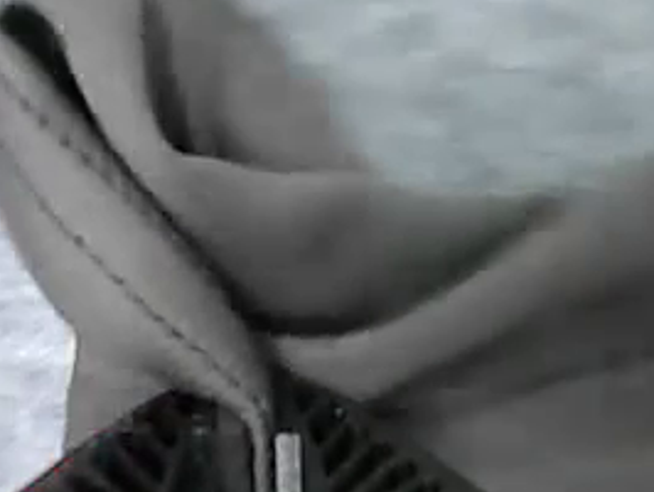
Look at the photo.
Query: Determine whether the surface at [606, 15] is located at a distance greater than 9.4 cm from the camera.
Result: yes
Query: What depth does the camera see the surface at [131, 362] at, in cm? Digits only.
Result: 13.5
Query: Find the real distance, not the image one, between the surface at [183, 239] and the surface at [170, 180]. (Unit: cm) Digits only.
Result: 0.8
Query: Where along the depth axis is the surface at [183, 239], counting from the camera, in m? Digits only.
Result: 0.131
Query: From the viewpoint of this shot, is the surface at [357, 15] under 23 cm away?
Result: yes
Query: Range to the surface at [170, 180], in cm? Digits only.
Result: 12.7
